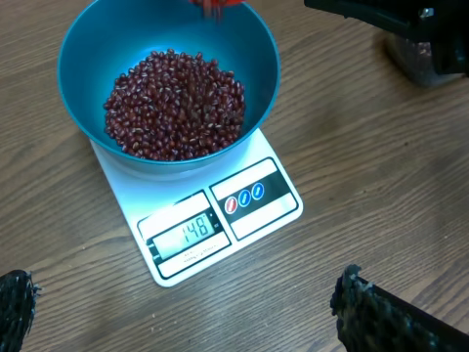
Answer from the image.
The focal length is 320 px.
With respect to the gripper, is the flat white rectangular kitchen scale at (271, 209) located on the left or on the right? Right
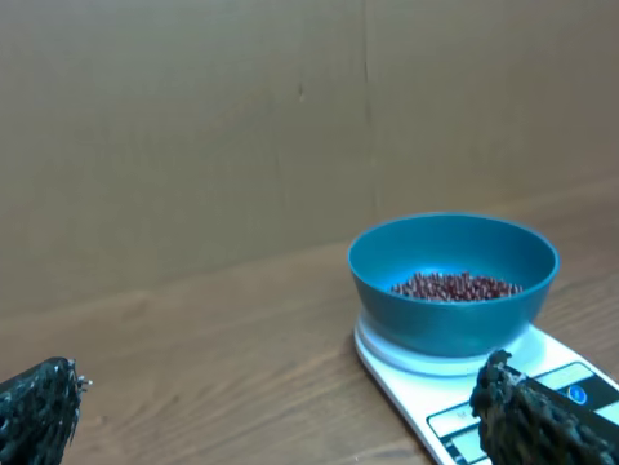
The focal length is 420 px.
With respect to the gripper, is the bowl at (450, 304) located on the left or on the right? Right
